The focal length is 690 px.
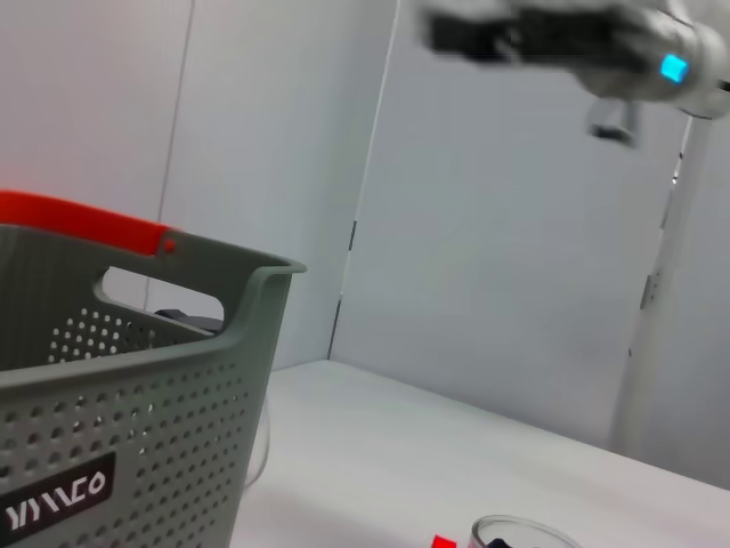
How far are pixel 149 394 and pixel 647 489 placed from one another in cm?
61.1

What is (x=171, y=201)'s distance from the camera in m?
0.660

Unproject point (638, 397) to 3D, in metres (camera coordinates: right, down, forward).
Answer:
(0.347, 0.149, 0.870)

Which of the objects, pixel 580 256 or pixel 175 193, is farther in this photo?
pixel 580 256

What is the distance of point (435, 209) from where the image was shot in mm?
951

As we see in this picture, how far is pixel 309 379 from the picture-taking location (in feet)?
2.932

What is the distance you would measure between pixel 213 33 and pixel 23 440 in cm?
49.6

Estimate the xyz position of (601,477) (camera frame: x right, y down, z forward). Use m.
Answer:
(0.260, 0.214, 0.749)

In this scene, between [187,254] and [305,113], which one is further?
[305,113]

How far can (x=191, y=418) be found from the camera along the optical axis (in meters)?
0.343

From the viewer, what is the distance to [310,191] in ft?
2.865

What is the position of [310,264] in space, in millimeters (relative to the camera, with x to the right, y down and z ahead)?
(-62, -18, 918)

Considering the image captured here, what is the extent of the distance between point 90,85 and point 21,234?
133mm

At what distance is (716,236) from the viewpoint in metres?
0.832

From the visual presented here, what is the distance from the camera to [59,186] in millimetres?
549

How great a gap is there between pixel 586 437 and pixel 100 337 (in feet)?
2.060

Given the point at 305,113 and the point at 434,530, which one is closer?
the point at 434,530

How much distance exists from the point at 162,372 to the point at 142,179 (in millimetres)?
352

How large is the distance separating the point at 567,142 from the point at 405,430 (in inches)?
16.37

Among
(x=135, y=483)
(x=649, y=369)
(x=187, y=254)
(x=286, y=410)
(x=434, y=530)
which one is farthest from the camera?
(x=649, y=369)

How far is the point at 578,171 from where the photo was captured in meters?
0.876

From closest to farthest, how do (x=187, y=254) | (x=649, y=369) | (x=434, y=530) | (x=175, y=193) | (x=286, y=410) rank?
(x=187, y=254) → (x=434, y=530) → (x=175, y=193) → (x=286, y=410) → (x=649, y=369)

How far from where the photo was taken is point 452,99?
93.6 centimetres
